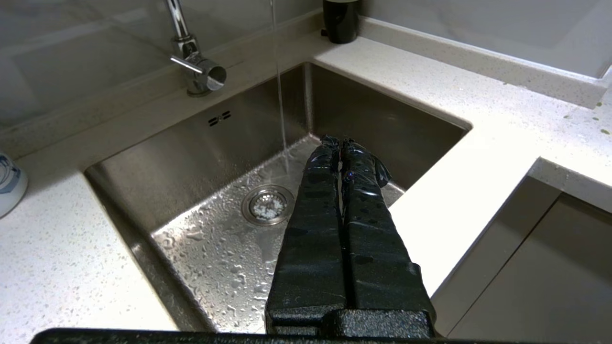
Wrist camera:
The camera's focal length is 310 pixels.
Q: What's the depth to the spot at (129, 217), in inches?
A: About 22.4 in
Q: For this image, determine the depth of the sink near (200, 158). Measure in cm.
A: About 63.5 cm
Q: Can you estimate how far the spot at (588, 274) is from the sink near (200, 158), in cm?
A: About 70.7 cm
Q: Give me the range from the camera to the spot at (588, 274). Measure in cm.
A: About 50.5 cm
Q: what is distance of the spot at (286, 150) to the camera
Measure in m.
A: About 0.789 m
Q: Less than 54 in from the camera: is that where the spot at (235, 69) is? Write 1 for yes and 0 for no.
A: 1
